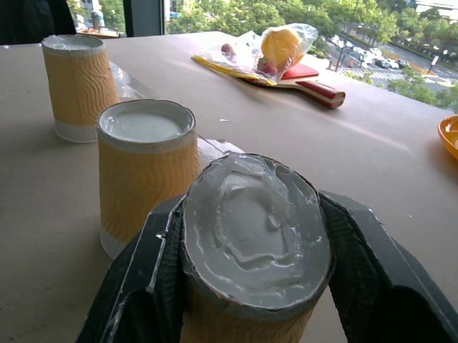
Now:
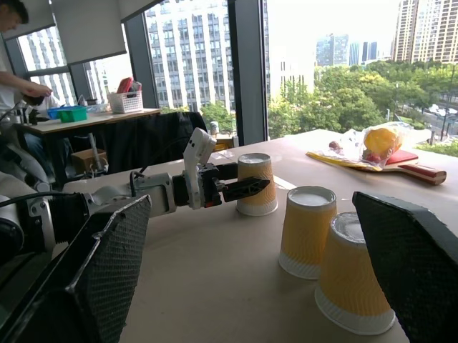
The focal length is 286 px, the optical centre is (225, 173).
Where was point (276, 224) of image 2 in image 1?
hidden
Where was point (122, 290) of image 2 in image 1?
on the gripper
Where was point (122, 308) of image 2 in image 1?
on the gripper
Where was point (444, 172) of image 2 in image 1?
[344, 94]
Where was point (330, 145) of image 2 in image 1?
[223, 49]
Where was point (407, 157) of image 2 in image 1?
[307, 73]
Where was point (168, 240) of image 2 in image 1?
out of view
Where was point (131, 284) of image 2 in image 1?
on the gripper
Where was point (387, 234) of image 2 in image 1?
on the gripper
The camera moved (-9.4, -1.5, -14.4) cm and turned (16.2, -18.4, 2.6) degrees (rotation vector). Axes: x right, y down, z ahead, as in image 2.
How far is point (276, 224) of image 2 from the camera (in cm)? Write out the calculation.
Same point in image 1: hidden, so can't triangulate
Estimated depth: about 42.1 cm
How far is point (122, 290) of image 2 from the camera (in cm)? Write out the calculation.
Same point in image 1: it moves with the camera, so can't triangulate
Estimated depth: about 7.3 cm
